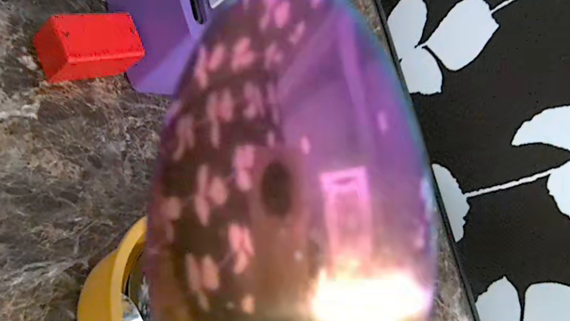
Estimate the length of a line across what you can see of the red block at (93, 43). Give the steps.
Real span ≈ 6.4 cm
Opposite edges: (35, 51), (140, 38)
Apparent span = √((140 - 35)² + (51 - 38)²) = 106 px
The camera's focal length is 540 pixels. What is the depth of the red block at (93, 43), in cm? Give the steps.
Distance from the camera = focal length · real span / apparent span = 540 · 6.4 / 106 = 32.6 cm
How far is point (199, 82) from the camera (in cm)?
7.0
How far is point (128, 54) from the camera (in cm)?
34.9
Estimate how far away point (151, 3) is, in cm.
35.7
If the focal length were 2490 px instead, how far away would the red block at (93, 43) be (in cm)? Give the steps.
Distance from the camera = focal length · real span / apparent span = 2490 · 6.4 / 106 = 150.3 cm
